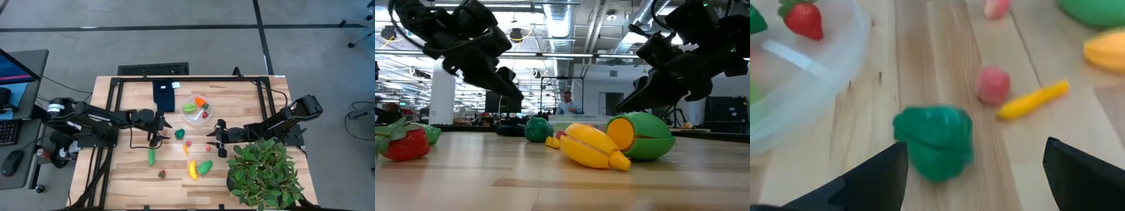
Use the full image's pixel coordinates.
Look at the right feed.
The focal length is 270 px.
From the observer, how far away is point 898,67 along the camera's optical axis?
9.70 inches

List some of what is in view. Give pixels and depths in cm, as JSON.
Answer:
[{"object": "dark green toy pepper", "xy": [933, 140], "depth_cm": 16.1}]

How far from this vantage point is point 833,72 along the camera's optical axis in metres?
0.189

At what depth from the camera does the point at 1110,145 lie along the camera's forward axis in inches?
7.63

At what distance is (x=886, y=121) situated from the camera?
21.5 cm

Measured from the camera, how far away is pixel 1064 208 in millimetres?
89

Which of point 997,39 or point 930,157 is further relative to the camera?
point 997,39

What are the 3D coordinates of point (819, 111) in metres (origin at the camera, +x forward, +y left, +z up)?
(0.224, 0.096, -0.005)

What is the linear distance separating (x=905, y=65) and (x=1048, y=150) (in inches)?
6.74

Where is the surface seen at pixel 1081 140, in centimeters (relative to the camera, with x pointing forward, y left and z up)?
(19.8, -10.8, -2.6)

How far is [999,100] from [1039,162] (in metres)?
0.056

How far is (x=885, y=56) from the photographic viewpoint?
10.07 inches

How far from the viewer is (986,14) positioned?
0.280 m

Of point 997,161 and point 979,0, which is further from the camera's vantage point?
point 979,0

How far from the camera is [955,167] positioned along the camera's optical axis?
0.168 meters

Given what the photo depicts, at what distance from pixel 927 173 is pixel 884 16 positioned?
187 millimetres
